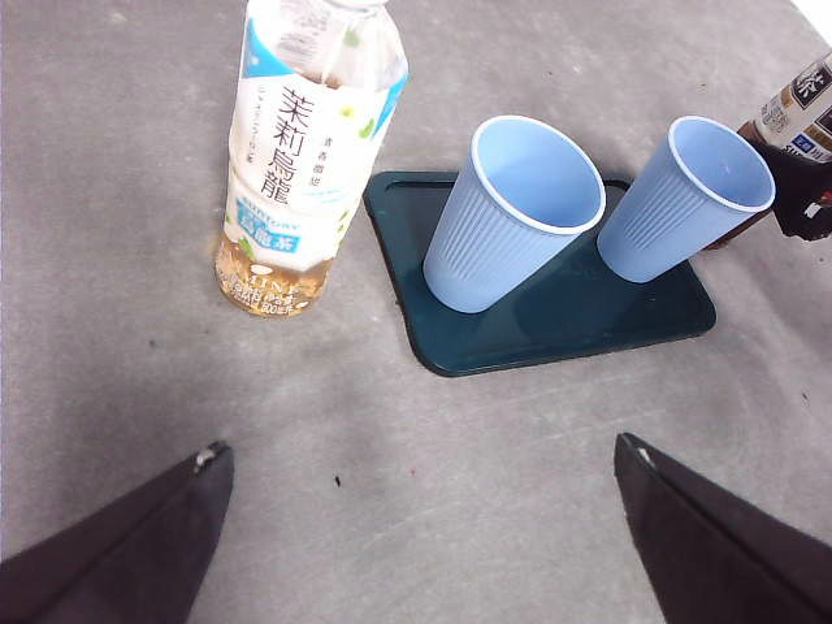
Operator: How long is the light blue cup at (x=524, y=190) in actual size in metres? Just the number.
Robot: 0.120
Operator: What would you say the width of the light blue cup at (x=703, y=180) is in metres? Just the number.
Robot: 0.073
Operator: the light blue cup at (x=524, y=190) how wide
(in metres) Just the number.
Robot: 0.072
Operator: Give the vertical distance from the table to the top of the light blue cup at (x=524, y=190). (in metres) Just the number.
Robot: 0.111
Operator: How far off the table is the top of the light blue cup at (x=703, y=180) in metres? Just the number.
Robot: 0.110
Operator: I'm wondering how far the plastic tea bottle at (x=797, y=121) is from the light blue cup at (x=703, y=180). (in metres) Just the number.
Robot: 0.070
